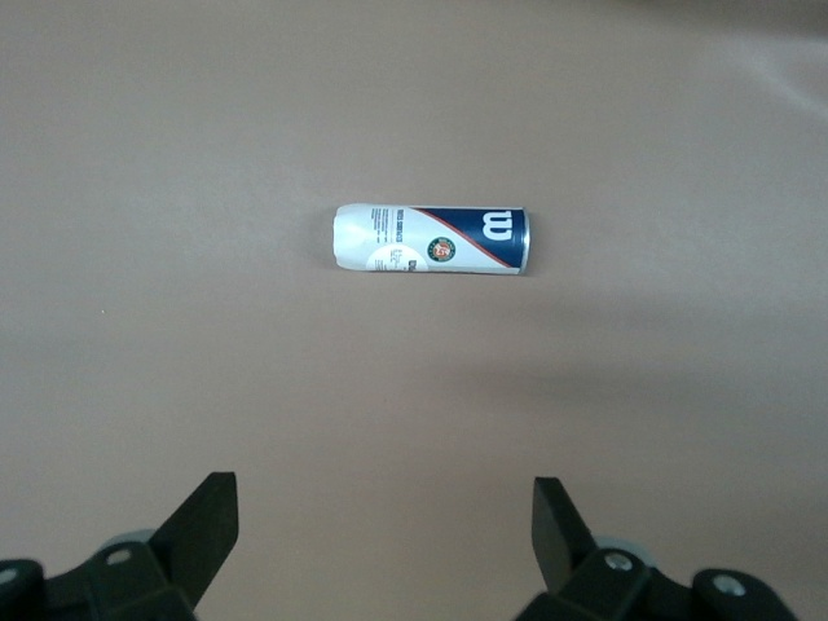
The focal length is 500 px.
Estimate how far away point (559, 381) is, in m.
0.632
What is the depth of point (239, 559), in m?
0.662
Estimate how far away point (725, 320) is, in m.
0.622
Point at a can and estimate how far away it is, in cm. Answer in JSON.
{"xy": [378, 238], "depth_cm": 54.5}
